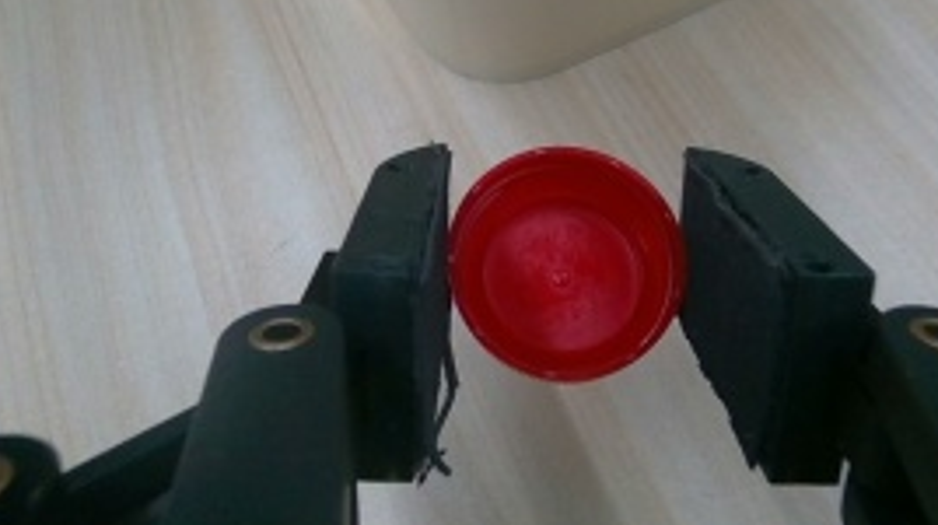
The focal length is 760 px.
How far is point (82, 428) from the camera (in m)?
0.141
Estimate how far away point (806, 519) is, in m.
0.128
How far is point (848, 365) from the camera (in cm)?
7.3
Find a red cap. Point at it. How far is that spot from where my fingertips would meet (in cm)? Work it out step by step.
Where the fingertips would meet: at (559, 201), depth ≈ 11.2 cm
Red cap: at (565, 264), depth ≈ 9.7 cm
Ahead = object depth − fingertip depth = 9.7 − 11.2 = -1.5 cm
Right of the fingertips ≈ 0.0 cm
Down from the fingertips ≈ 0.7 cm
Distance = √(ahead² + right² + down²) = √((-1.5)² + 0.0² + 0.7²) = 1.7 cm
